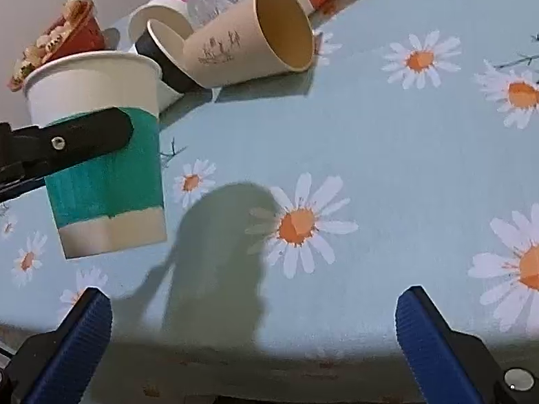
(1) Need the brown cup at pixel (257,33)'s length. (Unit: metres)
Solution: 0.101 m.
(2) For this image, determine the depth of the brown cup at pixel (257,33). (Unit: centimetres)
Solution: 26.8 cm.
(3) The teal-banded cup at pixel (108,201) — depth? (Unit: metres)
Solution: 0.180 m.
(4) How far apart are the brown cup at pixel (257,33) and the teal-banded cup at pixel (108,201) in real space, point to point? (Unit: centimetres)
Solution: 15.5 cm.
